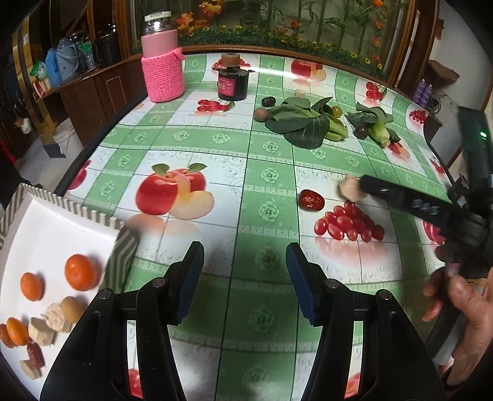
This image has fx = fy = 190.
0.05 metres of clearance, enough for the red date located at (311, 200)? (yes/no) yes
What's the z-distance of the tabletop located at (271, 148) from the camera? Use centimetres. Close to 24.4 centimetres.
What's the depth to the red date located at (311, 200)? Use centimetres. The depth is 18.1 centimetres.
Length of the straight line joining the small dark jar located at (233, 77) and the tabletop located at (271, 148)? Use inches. About 6.4 inches apart.
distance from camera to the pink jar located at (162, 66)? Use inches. 9.8 inches.
